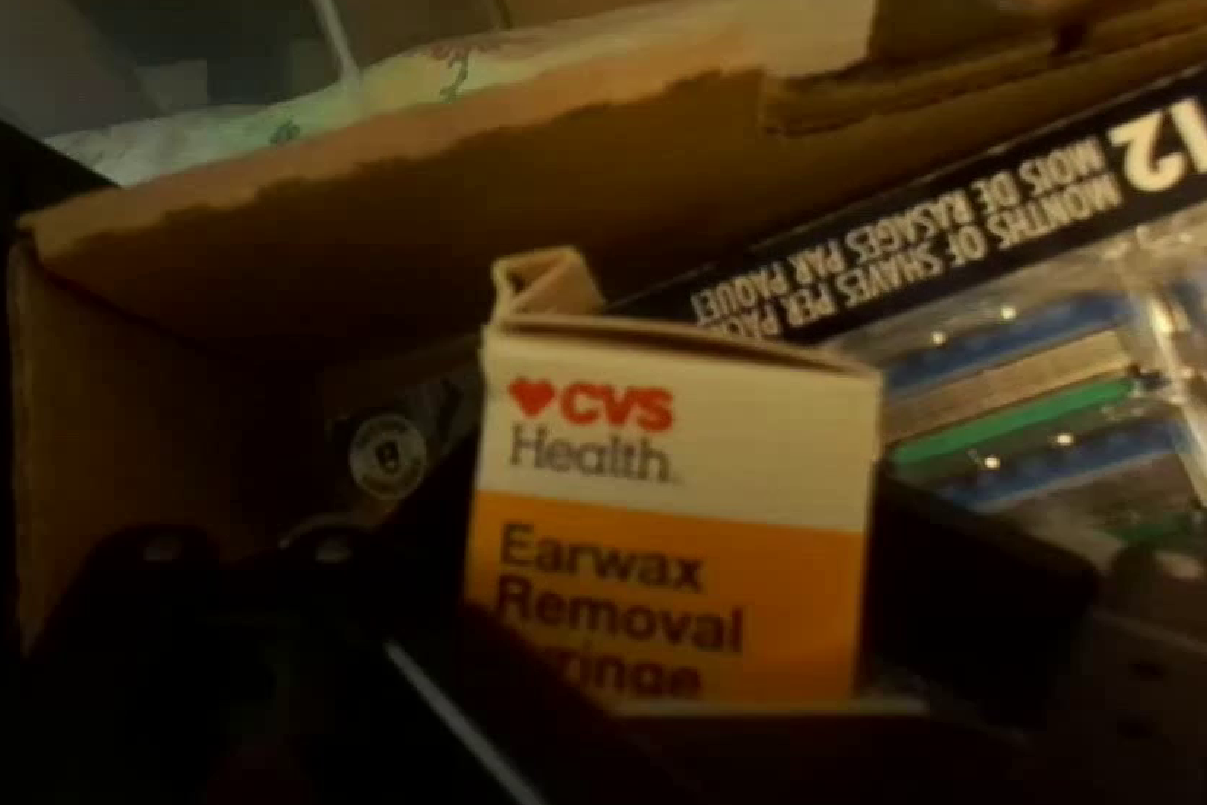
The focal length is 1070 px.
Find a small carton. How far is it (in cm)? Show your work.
Location: (677, 444)
Edge pixels: (478, 468), (868, 506)
Span in pixels = √((868 − 478)² + (506 − 468)²) = 392 px
Actual span ≈ 3.8 cm
Depth = focal length × actual span ÷ span in pixels = 1070 × 3.8 ÷ 392 = 10.4 cm
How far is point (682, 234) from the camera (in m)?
0.159
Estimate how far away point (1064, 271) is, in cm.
13.4
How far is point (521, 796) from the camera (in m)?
0.078
